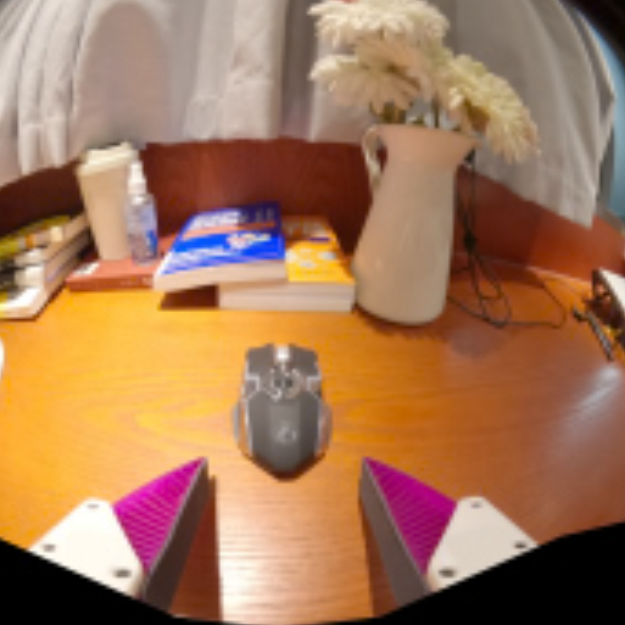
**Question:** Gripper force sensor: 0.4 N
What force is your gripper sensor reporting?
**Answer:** 0.4 N

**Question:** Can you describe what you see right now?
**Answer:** I see a dark computer mouse on a wooden desk between my gripper fingers, with books, a pale cup, a small clear bottle and a white pitcher of white flowers behind it.

**Question:** In this picture, how far from the camera is the wooden desk at (89,436)? Reply in plain English.
**Answer:** The picture puts the wooden desk at (89,436) at a depth of 195 mm.

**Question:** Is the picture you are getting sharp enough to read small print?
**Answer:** No, the image is soft and blurry, so small print can't be made out.

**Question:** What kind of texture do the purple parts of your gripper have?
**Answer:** Parallel ridges

**Question:** What's the distance from my viewpoint to the dark grey mouse at (283,407)? Reply in plain English.
**Answer:** Looking through the camera, the dark grey mouse at (283,407) is about 208 mm away.

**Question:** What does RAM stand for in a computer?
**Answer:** RAM stands for random access memory.

